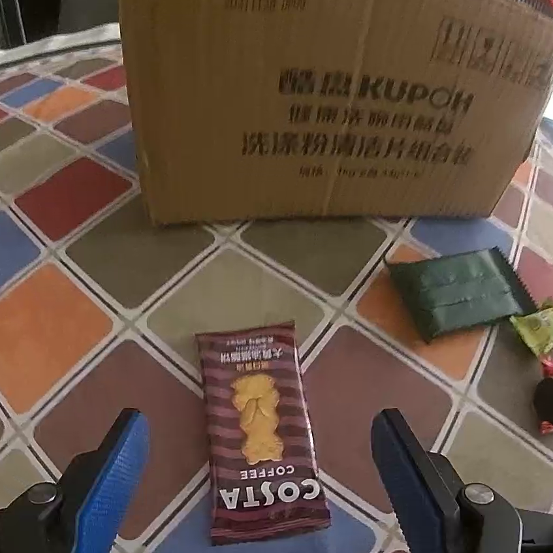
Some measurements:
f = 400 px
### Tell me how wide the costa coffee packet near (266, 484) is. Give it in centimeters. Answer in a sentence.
I'd put it at 4.0 centimeters.

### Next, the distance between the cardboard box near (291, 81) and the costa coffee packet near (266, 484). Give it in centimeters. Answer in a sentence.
I get 16.6 centimeters.

